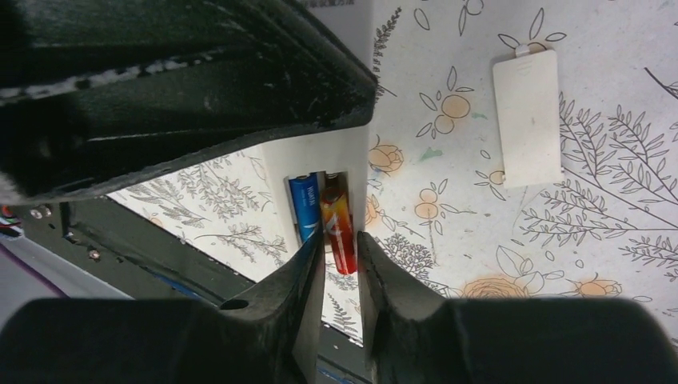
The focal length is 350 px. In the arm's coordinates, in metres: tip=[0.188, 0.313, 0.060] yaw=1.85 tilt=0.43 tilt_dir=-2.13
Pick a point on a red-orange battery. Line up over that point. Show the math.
Red-orange battery: pixel (333, 198)
Going straight down, the gripper lands at: (340, 238)
Error right in the image ≈ 0.000 m
Error up in the image ≈ 0.026 m
Image right, in the arm's axes = (cos(yaw), sin(yaw)) = (cos(1.85), sin(1.85)) = (-0.276, 0.961)
Image up, in the arm's axes = (-sin(yaw), cos(yaw)) = (-0.961, -0.276)
Move = error right * image right + error up * image up = 0.000 * (-0.276, 0.961) + 0.026 * (-0.961, -0.276) = (-0.025, -0.007) m
Goal = tip + move = (0.188, 0.313) + (-0.025, -0.007) = (0.163, 0.306) m
Distance to move = sqrt((-0.025)^2 + (-0.007)^2) = 0.026 m
Lined up already (within 0.02 m)? 0.026 >= 0.02, so no
